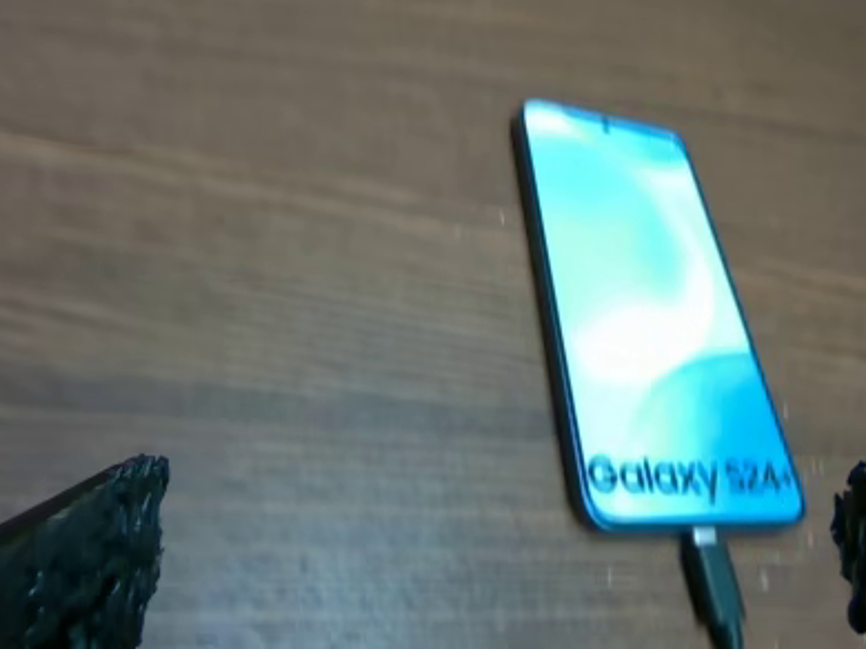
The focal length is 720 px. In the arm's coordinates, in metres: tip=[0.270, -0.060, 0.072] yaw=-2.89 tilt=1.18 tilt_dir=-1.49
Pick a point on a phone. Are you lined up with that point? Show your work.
Phone: pixel (678, 463)
Going straight down, the gripper lands at: (352, 634)
Gap right in the image ~ 0.084 m
Gap up in the image ~ 0.051 m
Image right, in the arm's axes = (cos(yaw), sin(yaw)) = (cos(-2.89), sin(-2.89)) = (-0.969, -0.249)
Image up, in the arm's axes = (-sin(yaw), cos(yaw)) = (0.249, -0.969)
Move = gap right * image right + gap up * image up = 0.084 * (-0.969, -0.249) + 0.051 * (0.249, -0.969) = (-0.069, -0.070) m
Target = tip + move = (0.270, -0.060) + (-0.069, -0.070) = (0.201, -0.130) m
Length of the move = sqrt((-0.069)**2 + (-0.070)**2) = 0.098 m
Lined up (within 0.02 m)? 0.098 >= 0.02, so no
